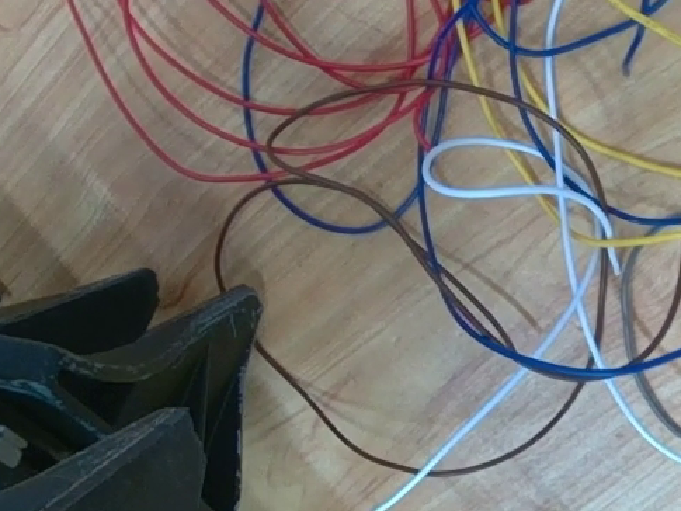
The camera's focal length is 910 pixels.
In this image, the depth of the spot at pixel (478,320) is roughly 28.5 centimeters.
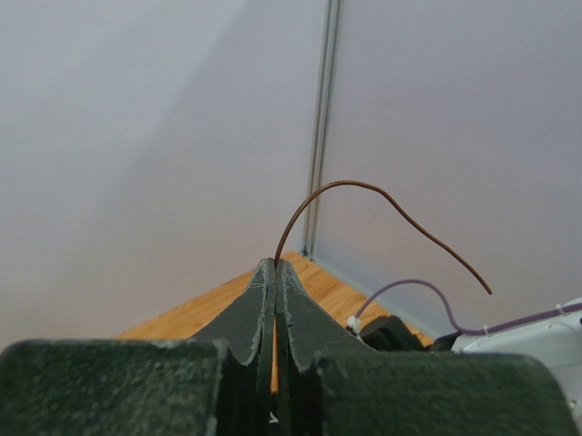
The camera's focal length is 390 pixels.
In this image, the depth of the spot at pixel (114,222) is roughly 75.5 centimeters.
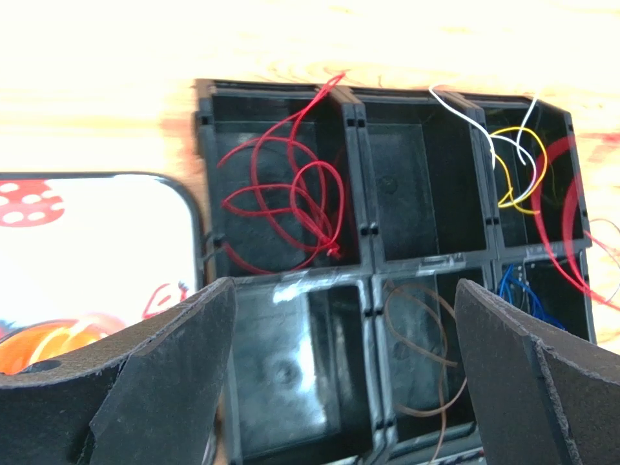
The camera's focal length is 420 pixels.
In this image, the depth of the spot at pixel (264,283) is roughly 30.4 centimeters.
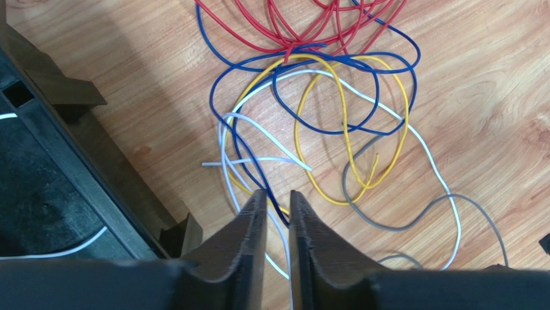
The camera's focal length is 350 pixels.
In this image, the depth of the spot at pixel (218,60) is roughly 20.1 centimeters.
